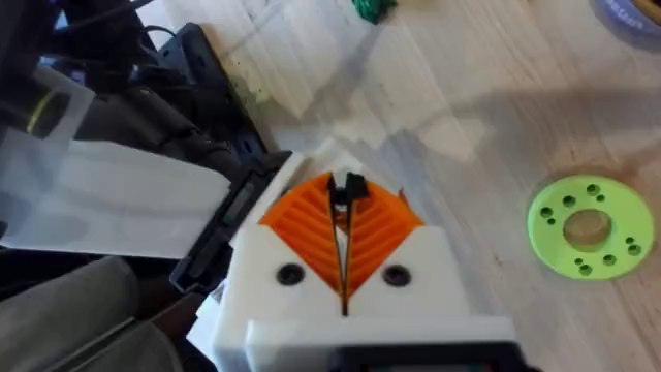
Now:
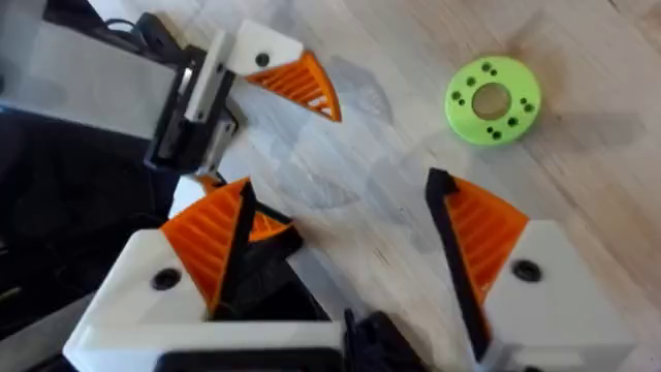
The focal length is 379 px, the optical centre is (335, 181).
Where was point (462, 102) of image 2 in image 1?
[551, 222]
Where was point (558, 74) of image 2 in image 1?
out of view
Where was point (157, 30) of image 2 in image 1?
[200, 45]
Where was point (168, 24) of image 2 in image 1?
[213, 40]
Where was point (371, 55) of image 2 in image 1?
[448, 134]
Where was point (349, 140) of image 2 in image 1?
hidden
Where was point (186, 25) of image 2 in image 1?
[235, 47]
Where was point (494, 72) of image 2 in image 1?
[600, 198]
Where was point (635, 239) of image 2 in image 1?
out of view
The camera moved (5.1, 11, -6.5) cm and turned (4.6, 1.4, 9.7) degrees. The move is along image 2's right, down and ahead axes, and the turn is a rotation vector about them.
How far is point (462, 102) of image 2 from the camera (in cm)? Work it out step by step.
Match in image 1: (551, 222)
Lens distortion: small
Without the rotation = (551, 222) rotated by (-4.6, -1.4, -9.7) degrees = (547, 216)
Shift in y = 216 − 102 = 114 px
Pixels from centre = 216 − 181 = 35 px
Depth = (focal length × move down − pixels from centre × move ahead) ÷ shift = (379 × 11 − 35 × (-6.5)) ÷ 114 = (4169 − (-227.5)) ÷ 114 = 4396.5 ÷ 114 = 38.6 cm
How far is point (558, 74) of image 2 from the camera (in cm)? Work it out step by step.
Match in image 1: out of view, so can't triangulate
Estimated depth ≈ 37.4 cm
